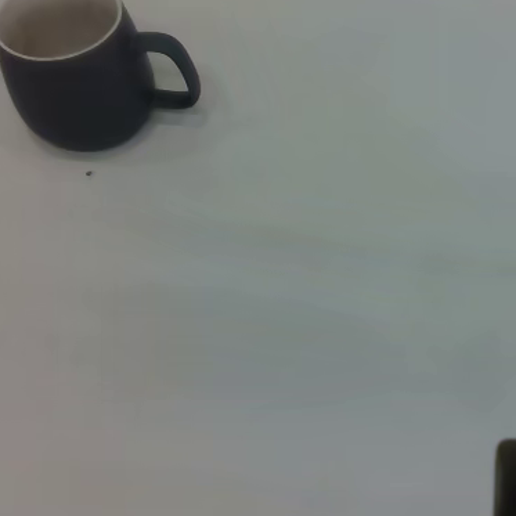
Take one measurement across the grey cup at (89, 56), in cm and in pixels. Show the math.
True size ≈ 9.3 cm
Edge pixels: (12, 98), (137, 30)
Apparent size = sqrt((137 - 12)^2 + (98 - 30)^2) = 142 px
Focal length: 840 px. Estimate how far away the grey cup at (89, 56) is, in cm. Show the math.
Distance = focal length * true size / apparent size = 840 * 9.3 / 142 = 55.0 cm
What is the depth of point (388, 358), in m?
0.509
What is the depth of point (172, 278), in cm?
53.6
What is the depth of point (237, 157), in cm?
58.7
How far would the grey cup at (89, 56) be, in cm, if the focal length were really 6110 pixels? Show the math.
Distance = focal length * true size / apparent size = 6110 * 9.3 / 142 = 400.2 cm
